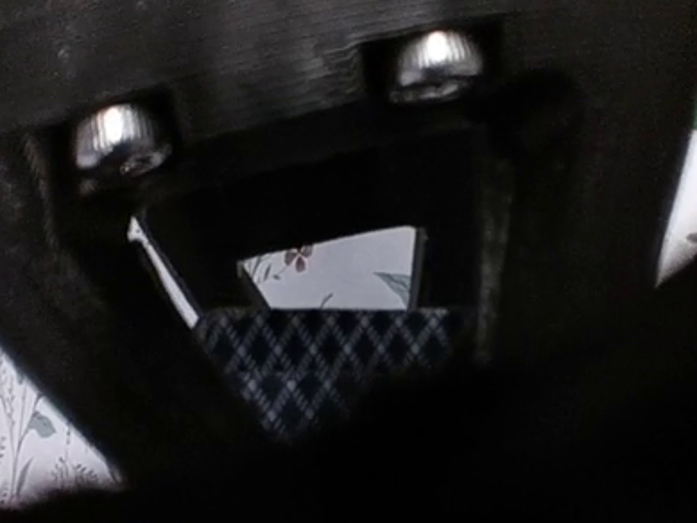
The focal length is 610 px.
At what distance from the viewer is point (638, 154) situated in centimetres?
4.6

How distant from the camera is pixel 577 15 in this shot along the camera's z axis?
38mm

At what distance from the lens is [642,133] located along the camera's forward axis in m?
0.045

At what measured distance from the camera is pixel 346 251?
231mm

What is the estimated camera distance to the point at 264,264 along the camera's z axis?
254 mm
